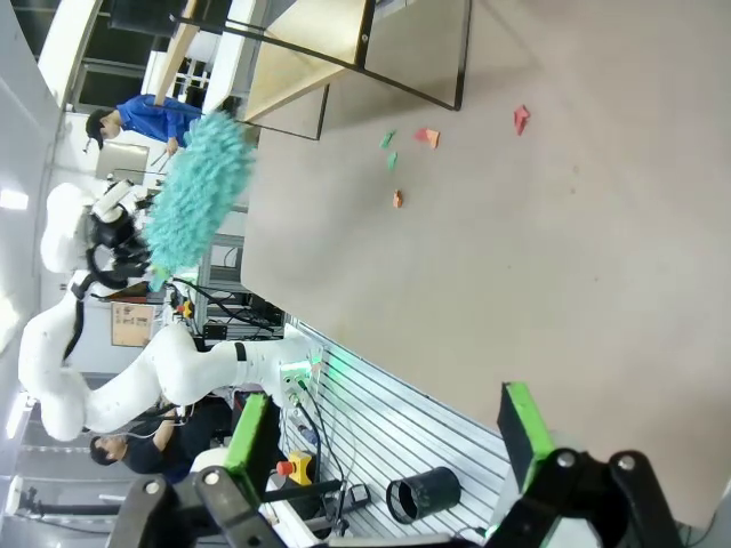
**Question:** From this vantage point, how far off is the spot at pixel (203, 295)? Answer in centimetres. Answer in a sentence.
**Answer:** Along the camera's viewing axis, the spot at pixel (203, 295) is 207.7 cm out.

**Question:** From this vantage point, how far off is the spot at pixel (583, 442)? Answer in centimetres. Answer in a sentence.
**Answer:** Along the camera's viewing axis, the spot at pixel (583, 442) is 33.0 cm out.

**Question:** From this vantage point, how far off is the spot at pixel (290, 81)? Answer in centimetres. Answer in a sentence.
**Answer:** Along the camera's viewing axis, the spot at pixel (290, 81) is 54.7 cm out.

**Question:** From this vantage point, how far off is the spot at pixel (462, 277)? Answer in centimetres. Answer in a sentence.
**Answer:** Along the camera's viewing axis, the spot at pixel (462, 277) is 47.9 cm out.

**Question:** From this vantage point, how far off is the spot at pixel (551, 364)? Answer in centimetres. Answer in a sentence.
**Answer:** Along the camera's viewing axis, the spot at pixel (551, 364) is 37.2 cm out.

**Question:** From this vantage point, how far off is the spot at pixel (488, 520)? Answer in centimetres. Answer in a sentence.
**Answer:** Along the camera's viewing axis, the spot at pixel (488, 520) is 56.5 cm out.

